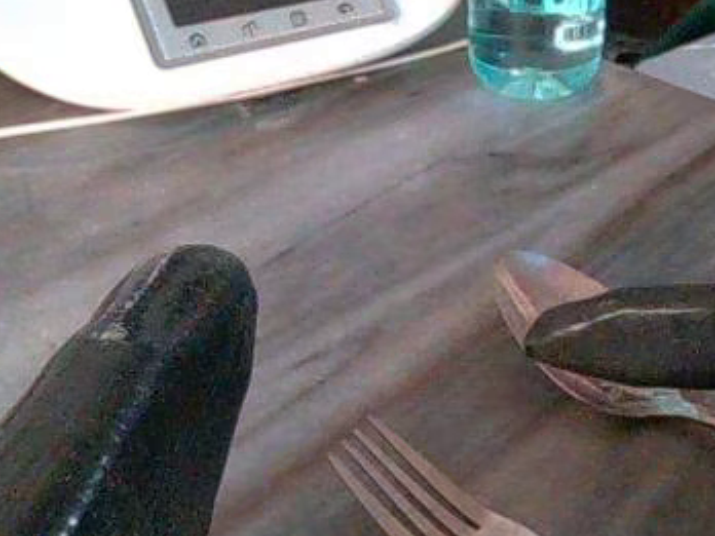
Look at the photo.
Compute the depth of the point at column 109, row 481 in camera coordinates. Tell me briefly.
=> Estimated at 0.066 meters.
Please tell me the depth of the point at column 284, row 350 as seen from the camera. Tell me briefly.
=> The depth is 0.271 meters.
farther from camera: the point at column 31, row 228 than the point at column 342, row 101?
=> No
how far away is the point at column 672, row 64 from the camera in this shot
Tell me briefly.
=> The camera is 0.457 meters from the point at column 672, row 64.
